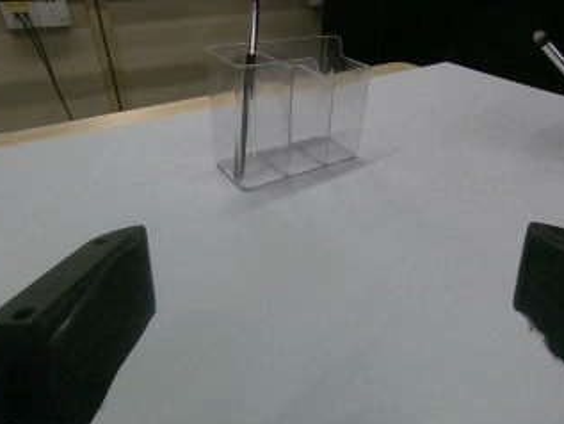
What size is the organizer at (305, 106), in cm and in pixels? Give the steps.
Actual size ≈ 13.2 cm
Edge pixels: (212, 119), (364, 105)
Apparent size = √((364 - 212)² + (119 - 105)²) = 153 px
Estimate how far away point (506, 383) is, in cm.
18.7
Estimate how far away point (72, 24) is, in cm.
122.9
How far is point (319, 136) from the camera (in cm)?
32.9
